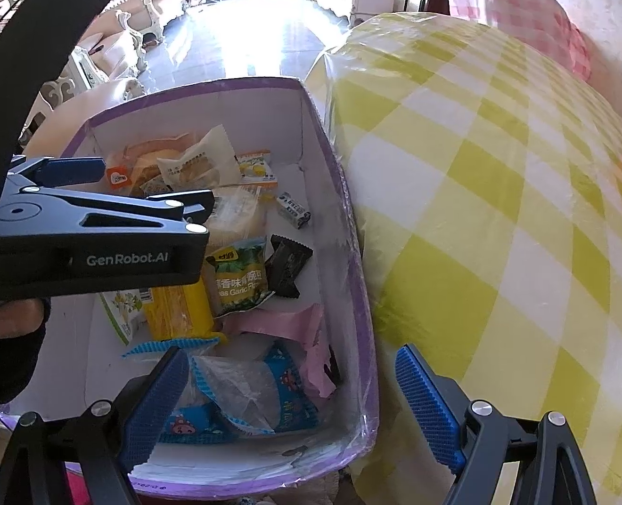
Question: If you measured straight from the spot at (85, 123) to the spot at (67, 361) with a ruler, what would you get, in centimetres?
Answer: 24.9 centimetres

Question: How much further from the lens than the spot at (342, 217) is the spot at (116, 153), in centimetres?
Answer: 8.5 centimetres

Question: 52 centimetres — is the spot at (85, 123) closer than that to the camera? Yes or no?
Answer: Yes

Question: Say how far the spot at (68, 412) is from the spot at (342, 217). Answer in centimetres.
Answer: 29.5 centimetres

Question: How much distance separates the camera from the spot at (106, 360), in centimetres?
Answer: 21.7 centimetres

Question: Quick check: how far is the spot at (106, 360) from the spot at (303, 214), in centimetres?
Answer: 24.7 centimetres

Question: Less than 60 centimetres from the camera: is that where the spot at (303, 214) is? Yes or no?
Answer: Yes

